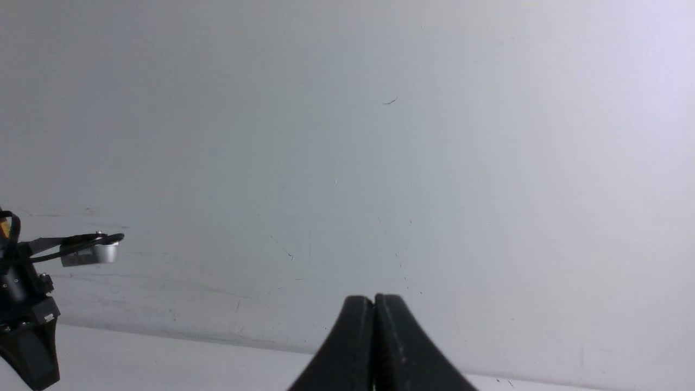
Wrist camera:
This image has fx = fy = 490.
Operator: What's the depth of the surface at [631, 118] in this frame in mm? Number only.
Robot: 604
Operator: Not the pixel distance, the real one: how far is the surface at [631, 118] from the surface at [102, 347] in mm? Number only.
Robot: 762
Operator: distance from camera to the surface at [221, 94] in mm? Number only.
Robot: 618
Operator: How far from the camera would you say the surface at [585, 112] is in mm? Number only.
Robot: 605
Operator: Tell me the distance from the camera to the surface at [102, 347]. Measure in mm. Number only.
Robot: 696
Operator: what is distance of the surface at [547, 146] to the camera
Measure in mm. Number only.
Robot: 618
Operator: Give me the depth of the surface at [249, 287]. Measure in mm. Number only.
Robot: 689
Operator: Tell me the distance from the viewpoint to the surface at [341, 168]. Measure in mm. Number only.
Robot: 637
